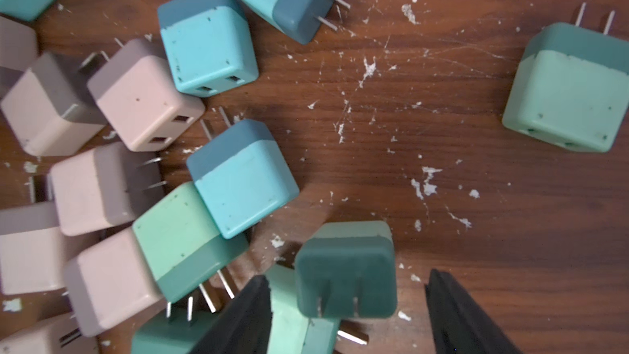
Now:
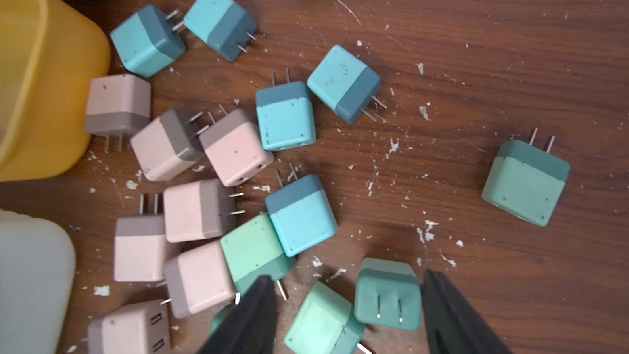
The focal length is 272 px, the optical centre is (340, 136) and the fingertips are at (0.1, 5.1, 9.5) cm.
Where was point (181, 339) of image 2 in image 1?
out of view
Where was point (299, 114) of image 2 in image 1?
[219, 31]
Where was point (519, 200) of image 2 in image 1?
[564, 114]
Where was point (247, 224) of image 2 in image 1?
[165, 200]
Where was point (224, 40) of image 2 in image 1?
out of view
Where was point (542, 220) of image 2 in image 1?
[603, 142]
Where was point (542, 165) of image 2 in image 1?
[599, 55]
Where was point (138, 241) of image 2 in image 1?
[25, 240]
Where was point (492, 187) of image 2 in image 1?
[519, 105]
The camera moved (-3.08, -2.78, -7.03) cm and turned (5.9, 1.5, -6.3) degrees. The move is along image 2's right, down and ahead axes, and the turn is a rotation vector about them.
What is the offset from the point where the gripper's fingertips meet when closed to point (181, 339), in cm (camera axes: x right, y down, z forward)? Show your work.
Match in image 1: out of view, so can't triangulate
Depth by eye: about 22.4 cm
Right of the camera: about -13.2 cm
Down from the camera: about 15.7 cm
From the fingertips = (right, down, depth) - fingertips = (-13.2, 15.7, 22.4) - (0.1, 5.1, 9.5) = (-13.3, 10.6, 12.9) cm
Would closing now pinch that exact spot? no
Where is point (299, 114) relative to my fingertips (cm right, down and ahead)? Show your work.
Match in image 1: (219, 31)
Lens distortion: small
Without the rotation = (219, 31) rotated by (-5.9, -1.5, 6.3) degrees = (225, 49)
Disparity in x = 225 - 299 = -74 px
Pixels from centre = 225 - 340 = -115 px
Depth = (focal length * move right - pixels from centre * move ahead) / disparity = (272 * (-3.08) - (-115) * (-7.03)) / (-74) = (-837.76 - 808.45) / (-74) = -1646.21 / (-74) = 22.2 cm
Right of the camera = (x - centre x) * depth / focal length = (299 - 340) * 22.2 / 272 = -3.3 cm
Down from the camera = (y - centre y) * depth / focal length = (114 - 136) * 22.2 / 272 = -1.8 cm
From the fingertips = (right, down, depth) - fingertips = (-3.3, -1.8, 22.2) - (0.1, 5.1, 9.5) = (-3.4, -6.9, 12.7) cm
Would closing now pinch that exact spot? no
